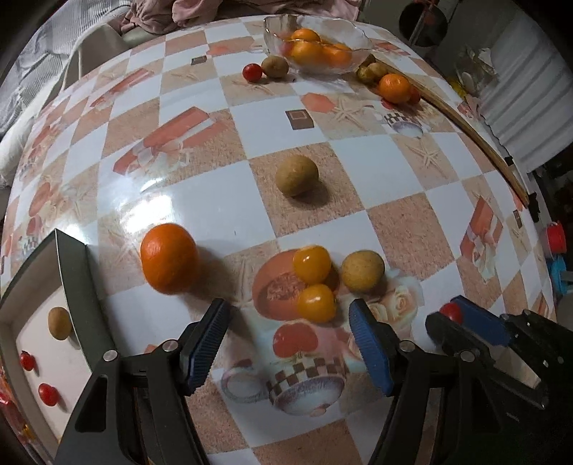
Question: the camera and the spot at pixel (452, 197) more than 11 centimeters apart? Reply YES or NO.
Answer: YES

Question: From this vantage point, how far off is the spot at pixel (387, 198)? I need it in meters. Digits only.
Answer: 0.153

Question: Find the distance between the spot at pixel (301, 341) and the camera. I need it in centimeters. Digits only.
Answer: 12.2

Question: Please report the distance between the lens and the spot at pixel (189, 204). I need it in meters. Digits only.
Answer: 0.138

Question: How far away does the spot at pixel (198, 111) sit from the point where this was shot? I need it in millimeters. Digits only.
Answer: 161

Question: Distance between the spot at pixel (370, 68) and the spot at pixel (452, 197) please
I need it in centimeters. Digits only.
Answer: 17.0

